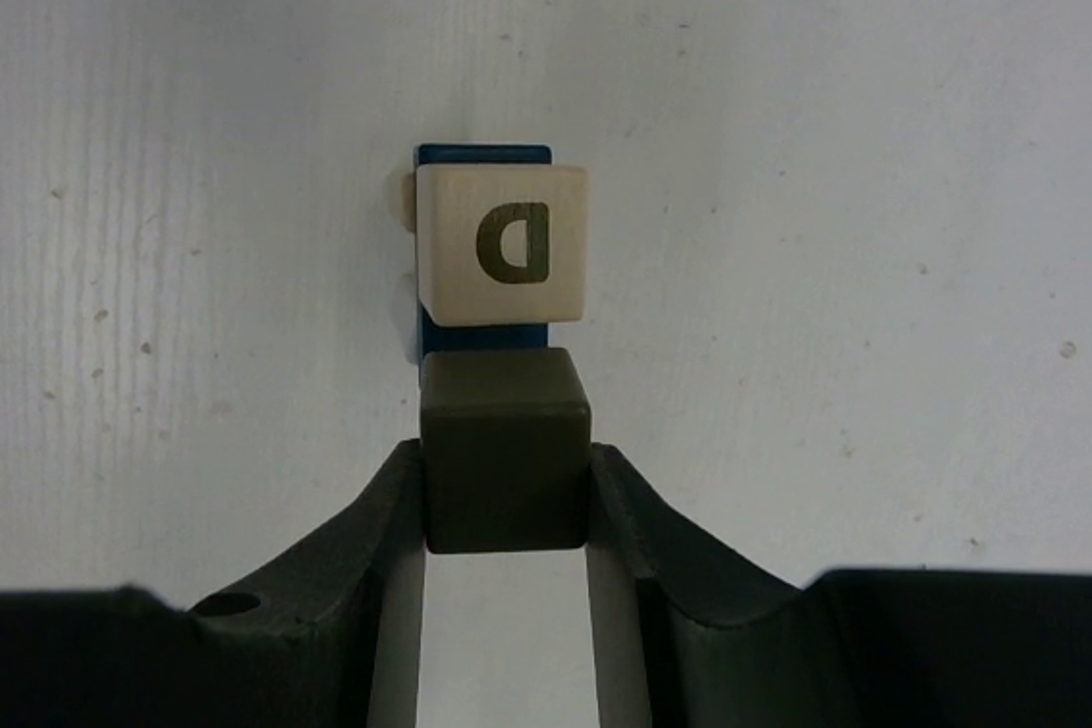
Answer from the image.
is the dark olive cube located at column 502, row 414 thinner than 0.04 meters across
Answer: Yes
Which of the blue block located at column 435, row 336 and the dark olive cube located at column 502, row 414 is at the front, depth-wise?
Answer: The dark olive cube
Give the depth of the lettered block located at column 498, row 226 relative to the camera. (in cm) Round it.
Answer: 14 centimeters
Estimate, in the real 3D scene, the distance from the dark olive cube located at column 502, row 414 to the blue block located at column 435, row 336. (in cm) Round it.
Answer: 4 centimeters
